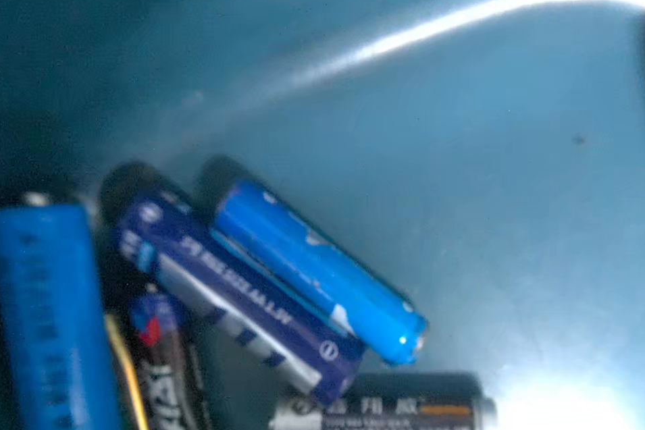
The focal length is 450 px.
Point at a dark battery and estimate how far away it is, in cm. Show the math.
Pixel: (365, 422)
Endpoints: (269, 421), (495, 426)
Size in pixels = √((495 − 269)² + (426 − 421)²) = 226 px
Actual size ≈ 4.3 cm
Distance from the camera = focal length × actual size / size in pixels = 450 × 4.3 / 226 = 8.6 cm
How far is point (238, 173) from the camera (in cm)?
8.7
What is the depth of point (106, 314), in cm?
8.3
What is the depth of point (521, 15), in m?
0.081
